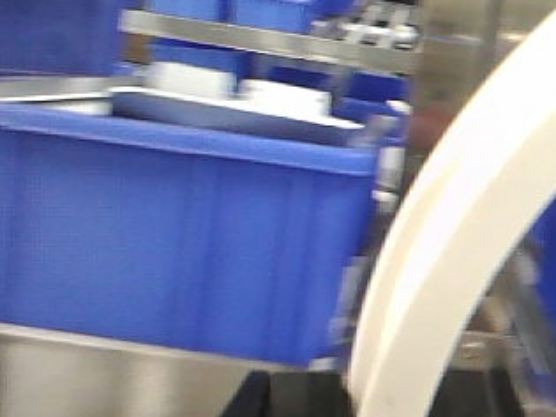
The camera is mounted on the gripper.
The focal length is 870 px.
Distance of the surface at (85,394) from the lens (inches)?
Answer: 23.1 in
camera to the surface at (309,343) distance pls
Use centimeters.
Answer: 60.1 cm
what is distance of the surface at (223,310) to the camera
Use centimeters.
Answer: 60.3 cm
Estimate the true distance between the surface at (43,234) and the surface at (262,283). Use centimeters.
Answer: 15.1 cm
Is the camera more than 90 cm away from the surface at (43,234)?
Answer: No
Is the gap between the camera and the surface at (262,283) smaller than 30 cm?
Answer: No
